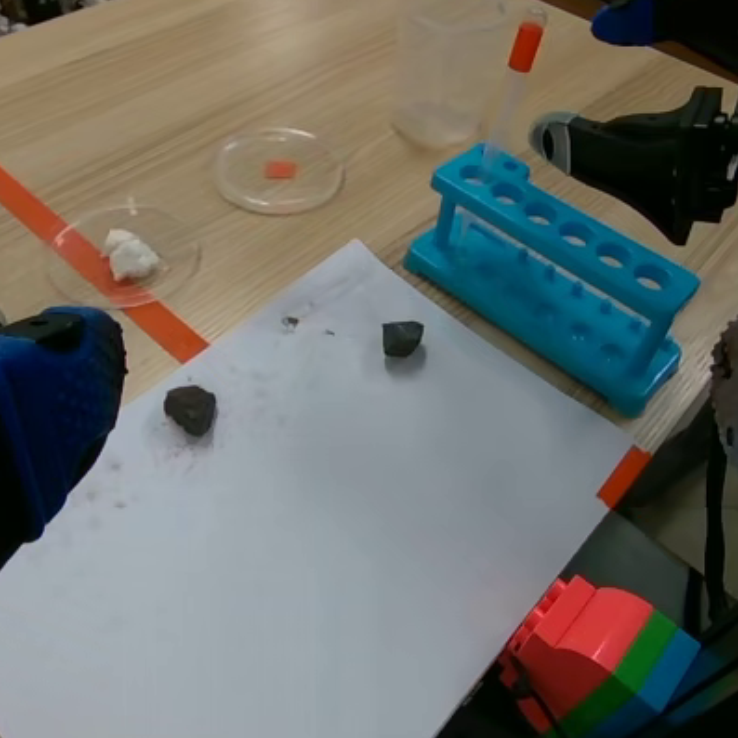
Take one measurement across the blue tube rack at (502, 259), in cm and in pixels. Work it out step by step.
True span ≈ 16.0 cm
Edges: (441, 199), (680, 358)
Apparent span = √((680 - 441)² + (358 - 199)²) = 287 px
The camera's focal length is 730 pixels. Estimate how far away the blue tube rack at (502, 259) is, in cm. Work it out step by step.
Depth = focal length × true span / apparent span = 730 × 16.0 / 287 = 40.7 cm
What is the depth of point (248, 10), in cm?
66.8
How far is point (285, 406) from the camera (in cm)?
37.9
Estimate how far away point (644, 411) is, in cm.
39.4
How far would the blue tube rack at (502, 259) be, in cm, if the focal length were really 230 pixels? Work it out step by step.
Depth = focal length × true span / apparent span = 230 × 16.0 / 287 = 12.8 cm
